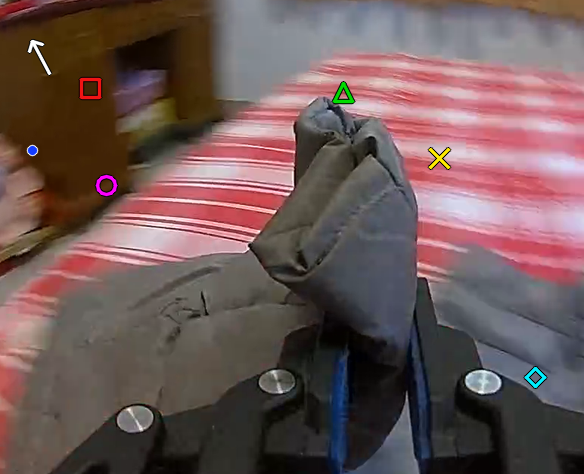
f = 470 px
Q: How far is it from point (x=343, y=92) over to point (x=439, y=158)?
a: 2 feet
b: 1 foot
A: b
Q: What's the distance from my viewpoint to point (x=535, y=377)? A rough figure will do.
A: 1 foot.
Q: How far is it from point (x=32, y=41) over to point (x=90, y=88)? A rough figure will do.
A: 1 foot.
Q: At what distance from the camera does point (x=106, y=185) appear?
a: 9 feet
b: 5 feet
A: b
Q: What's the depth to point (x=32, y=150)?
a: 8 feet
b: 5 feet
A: b
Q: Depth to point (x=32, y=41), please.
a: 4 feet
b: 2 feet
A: a
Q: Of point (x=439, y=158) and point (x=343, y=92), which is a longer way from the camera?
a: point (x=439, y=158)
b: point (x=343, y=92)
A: b
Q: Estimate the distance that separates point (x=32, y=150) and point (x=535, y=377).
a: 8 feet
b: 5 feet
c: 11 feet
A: b
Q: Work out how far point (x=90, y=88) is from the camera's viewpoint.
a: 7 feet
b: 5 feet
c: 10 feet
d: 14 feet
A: b
